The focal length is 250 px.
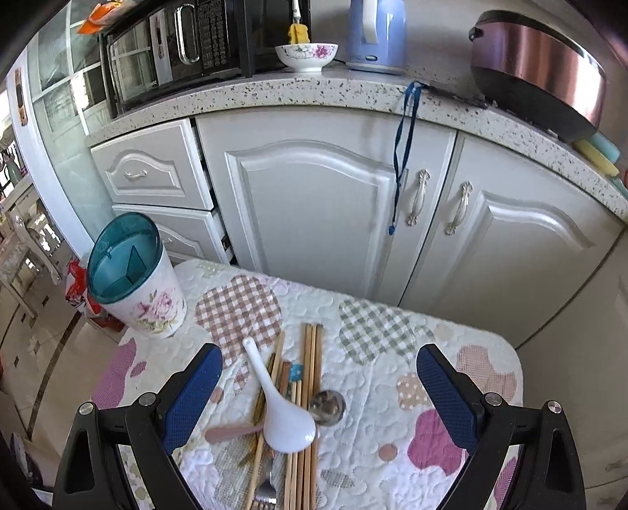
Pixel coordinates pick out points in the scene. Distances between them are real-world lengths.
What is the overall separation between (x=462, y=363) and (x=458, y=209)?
235 mm

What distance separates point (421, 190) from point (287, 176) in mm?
226

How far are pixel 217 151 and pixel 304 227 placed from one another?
233 millimetres

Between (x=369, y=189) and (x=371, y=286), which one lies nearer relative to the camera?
(x=369, y=189)

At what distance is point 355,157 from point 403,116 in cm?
11.1

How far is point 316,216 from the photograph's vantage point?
0.467 meters

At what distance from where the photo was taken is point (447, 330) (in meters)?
0.291

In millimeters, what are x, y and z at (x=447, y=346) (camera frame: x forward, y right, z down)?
(274, 174, 115)

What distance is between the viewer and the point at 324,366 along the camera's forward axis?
270 millimetres

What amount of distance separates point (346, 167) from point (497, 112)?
0.253 meters

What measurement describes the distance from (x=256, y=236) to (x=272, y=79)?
35.2 centimetres

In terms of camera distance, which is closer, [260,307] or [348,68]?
[260,307]

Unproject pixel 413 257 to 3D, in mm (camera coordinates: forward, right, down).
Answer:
(463, 196, 3)

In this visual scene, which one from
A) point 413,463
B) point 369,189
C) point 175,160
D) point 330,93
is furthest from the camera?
point 175,160

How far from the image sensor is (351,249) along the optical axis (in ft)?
1.643

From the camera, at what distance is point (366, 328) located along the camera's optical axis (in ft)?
0.985

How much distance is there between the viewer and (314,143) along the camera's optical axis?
0.363 m

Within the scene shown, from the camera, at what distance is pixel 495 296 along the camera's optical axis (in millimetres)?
449

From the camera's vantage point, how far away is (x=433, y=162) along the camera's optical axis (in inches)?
12.58

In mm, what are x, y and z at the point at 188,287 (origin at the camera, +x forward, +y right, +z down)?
(355, -199, 48)

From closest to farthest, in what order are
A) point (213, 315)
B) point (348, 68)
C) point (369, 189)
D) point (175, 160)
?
point (213, 315) < point (369, 189) < point (175, 160) < point (348, 68)

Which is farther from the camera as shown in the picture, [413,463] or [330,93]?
[330,93]

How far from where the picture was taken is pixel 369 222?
44.0 centimetres
